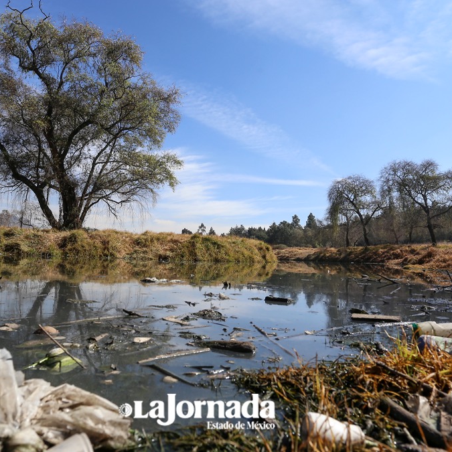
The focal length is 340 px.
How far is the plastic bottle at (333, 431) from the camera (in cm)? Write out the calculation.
Edges: (302, 424), (365, 436)
Physical span: about 23.0 cm
Span in the image = sqrt((365 - 302)^2 + (436 - 424)^2) = 64 px
Depth = focal length * physical span / span in the image = 340 * 23.0 / 64 = 122.2 cm
